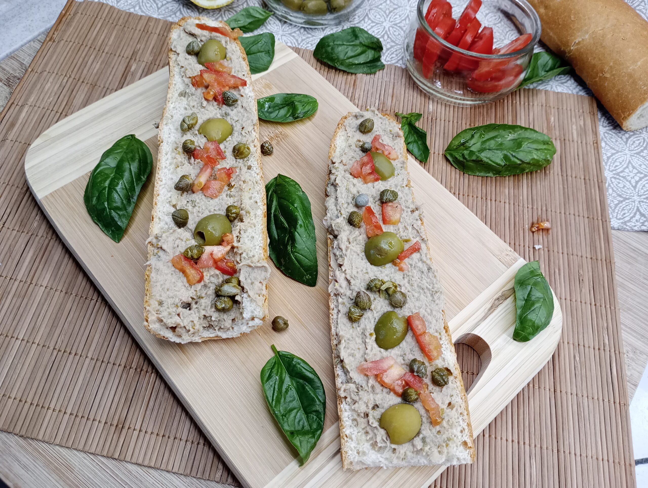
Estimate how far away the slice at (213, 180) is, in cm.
31.3
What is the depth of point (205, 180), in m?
0.297
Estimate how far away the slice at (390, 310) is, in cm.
29.1
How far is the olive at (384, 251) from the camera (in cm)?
27.2
